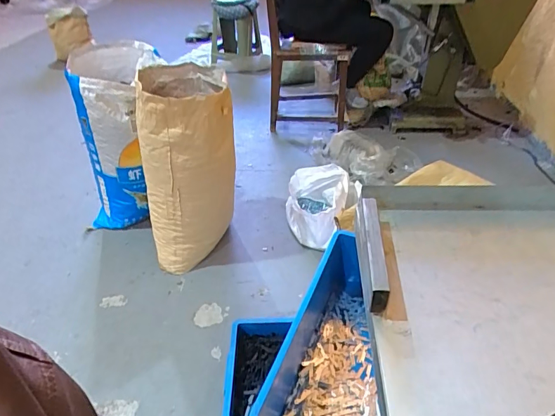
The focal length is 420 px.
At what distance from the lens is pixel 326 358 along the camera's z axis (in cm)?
109.0

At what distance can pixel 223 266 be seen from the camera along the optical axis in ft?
5.417

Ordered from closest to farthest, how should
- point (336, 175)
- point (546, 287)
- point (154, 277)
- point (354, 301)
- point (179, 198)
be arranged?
point (546, 287)
point (354, 301)
point (179, 198)
point (154, 277)
point (336, 175)

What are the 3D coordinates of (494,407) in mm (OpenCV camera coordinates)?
(200, 185, 385)

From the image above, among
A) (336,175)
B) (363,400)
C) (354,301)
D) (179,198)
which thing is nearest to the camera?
(363,400)

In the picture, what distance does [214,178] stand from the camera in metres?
1.466

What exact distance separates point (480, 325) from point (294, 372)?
67.6 centimetres

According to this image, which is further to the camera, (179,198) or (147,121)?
(179,198)

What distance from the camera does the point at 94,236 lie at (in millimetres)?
1819

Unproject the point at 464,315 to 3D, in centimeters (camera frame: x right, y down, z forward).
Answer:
(21.2, 12.2, 47.2)

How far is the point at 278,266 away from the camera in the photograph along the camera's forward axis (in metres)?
1.674

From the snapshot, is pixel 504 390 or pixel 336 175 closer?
pixel 504 390

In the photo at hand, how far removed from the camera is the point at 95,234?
71.61 inches

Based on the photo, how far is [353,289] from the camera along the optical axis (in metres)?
1.288

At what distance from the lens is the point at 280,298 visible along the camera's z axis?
1.530 meters

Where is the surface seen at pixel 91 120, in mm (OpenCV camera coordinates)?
(-667, -314, 1495)

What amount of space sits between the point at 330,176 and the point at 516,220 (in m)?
1.294

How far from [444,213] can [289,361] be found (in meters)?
0.619

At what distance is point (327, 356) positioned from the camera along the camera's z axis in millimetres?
1097

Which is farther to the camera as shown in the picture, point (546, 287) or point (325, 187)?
point (325, 187)

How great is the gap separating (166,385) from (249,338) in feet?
1.165

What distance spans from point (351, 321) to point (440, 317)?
0.756 meters

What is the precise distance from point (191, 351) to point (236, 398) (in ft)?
1.125
